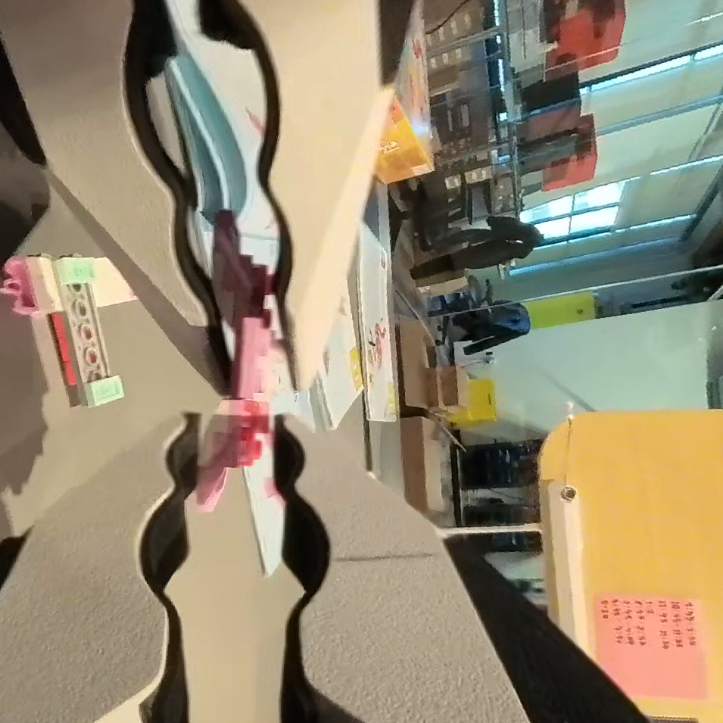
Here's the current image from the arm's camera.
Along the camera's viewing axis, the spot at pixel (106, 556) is 8.2 cm out.
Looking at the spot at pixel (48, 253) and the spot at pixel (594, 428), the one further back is the spot at pixel (594, 428).
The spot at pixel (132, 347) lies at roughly 23.9 cm from the camera.
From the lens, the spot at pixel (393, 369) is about 72.9 cm away.
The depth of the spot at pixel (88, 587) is 7.6 cm.
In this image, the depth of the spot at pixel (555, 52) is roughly 414.8 cm.
